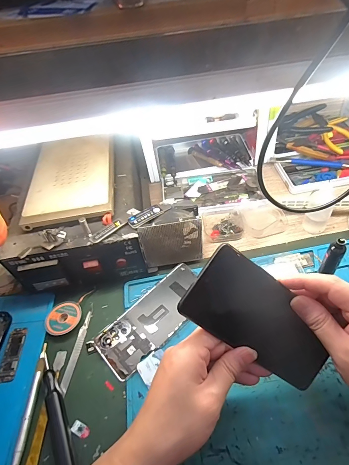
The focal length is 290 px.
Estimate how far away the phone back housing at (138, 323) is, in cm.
36.5
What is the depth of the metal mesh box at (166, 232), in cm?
39.0
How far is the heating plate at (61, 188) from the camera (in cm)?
40.7
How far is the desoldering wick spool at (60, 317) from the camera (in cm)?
37.1
